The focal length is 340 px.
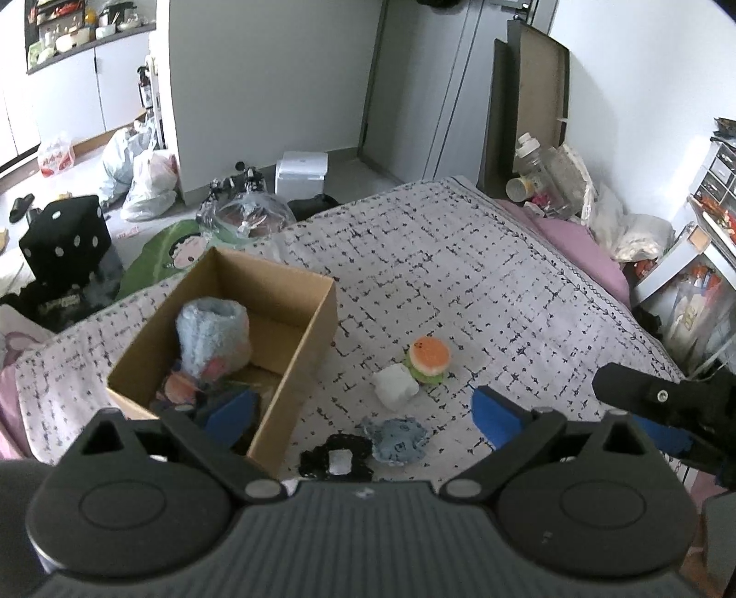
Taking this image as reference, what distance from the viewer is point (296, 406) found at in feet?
1.01

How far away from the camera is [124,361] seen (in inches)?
9.76

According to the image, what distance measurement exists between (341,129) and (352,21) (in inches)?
21.58

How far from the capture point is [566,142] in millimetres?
849

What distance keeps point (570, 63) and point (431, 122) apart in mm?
645

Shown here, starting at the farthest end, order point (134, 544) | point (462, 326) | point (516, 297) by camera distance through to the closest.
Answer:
point (516, 297) > point (462, 326) > point (134, 544)

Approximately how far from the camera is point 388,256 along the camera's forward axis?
0.51m

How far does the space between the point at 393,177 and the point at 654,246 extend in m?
1.22

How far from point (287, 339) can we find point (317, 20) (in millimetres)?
1321

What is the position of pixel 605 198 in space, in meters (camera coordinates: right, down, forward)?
(0.613, -0.278, 0.677)

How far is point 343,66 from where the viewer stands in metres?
1.23

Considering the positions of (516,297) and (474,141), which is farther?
(474,141)

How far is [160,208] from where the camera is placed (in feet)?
3.81

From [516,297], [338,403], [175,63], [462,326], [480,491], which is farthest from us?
[175,63]

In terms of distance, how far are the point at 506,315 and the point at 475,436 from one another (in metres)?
0.20

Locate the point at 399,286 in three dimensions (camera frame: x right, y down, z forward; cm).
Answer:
(5.0, -3.0, 47.5)

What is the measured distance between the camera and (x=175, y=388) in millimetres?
303

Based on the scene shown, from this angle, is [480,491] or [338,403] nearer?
[480,491]

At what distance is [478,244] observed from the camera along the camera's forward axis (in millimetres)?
549

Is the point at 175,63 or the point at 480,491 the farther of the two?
the point at 175,63

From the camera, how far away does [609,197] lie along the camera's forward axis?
0.69 m

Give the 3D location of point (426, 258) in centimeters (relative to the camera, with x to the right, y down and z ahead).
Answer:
(9.6, -7.5, 51.6)

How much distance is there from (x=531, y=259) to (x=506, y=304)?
129mm
